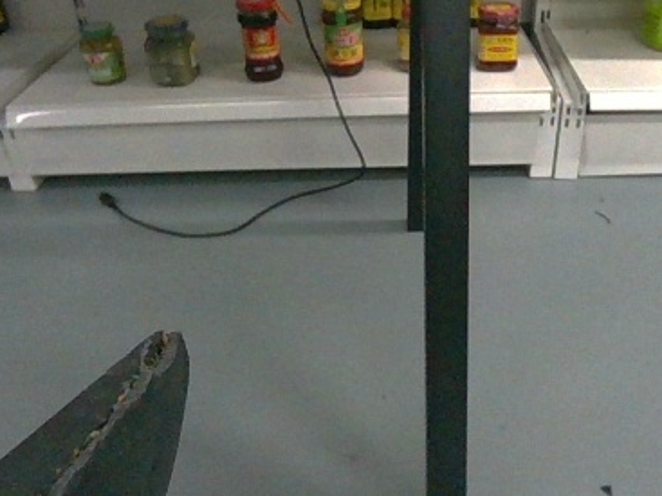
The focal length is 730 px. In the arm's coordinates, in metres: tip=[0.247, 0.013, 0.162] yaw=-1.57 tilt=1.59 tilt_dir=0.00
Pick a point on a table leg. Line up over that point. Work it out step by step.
Table leg: at (444, 156)
Going straight down, the gripper lands: below the image
Error right in the image ≈ 0.011 m
Error up in the image ≈ 0.410 m
Image right, in the arm's axes = (cos(yaw), sin(yaw)) = (cos(-1.57), sin(-1.57)) = (0.001, -1.000)
Image up, in the arm's axes = (-sin(yaw), cos(yaw)) = (1.000, 0.001)
Move = error right · image right + error up · image up = 0.011 · (0.001, -1.000) + 0.410 · (1.000, 0.001) = (0.410, -0.011) m
New position = tip + move = (0.247, 0.013) + (0.410, -0.011) = (0.657, 0.002) m
Distance to move = √(0.410² + (-0.011)²) = 0.410 m
Lined up to begin with (within 0.02 m)? 0.410 ≥ 0.02, so no
